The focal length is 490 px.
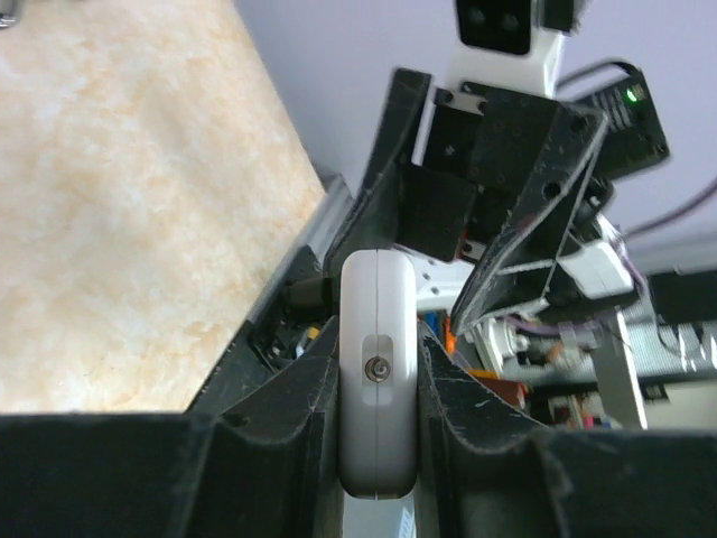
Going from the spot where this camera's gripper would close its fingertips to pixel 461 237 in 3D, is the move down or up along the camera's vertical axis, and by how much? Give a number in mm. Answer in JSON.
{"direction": "up", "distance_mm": 37}

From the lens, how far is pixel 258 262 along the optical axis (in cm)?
59.7

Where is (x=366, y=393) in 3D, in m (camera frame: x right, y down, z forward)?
(0.002, 0.026, 0.099)

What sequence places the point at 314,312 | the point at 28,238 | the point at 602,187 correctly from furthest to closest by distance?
1. the point at 314,312
2. the point at 28,238
3. the point at 602,187

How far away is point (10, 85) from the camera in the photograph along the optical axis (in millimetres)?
365

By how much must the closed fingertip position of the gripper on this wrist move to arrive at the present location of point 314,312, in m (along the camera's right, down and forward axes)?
(-0.059, 0.033, 0.443)

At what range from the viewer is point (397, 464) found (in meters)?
0.096

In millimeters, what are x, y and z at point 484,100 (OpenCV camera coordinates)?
(67, -90, 254)

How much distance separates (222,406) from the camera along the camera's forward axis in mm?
489

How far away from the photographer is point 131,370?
40.7cm

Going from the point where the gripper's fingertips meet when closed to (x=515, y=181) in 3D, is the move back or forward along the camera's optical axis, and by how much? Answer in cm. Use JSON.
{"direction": "forward", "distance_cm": 10.1}

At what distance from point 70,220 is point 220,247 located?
172mm

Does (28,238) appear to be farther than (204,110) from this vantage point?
No

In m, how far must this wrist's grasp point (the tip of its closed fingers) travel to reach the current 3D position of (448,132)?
0.164

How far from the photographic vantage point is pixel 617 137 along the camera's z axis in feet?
0.921

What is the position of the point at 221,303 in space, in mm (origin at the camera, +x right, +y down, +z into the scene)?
(-146, 37, 524)

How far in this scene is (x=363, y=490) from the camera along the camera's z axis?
0.097 m

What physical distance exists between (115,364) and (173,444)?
0.410 meters

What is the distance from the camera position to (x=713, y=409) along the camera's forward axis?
172.96 inches

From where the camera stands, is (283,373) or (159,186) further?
(159,186)

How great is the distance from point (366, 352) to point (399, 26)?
682 millimetres

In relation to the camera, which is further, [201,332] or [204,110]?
[204,110]

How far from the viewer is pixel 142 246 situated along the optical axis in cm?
44.5

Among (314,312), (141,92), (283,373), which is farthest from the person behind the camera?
(314,312)

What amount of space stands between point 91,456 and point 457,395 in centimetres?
6.9

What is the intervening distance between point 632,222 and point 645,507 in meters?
0.881

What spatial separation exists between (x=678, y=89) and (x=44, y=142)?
75.2 centimetres
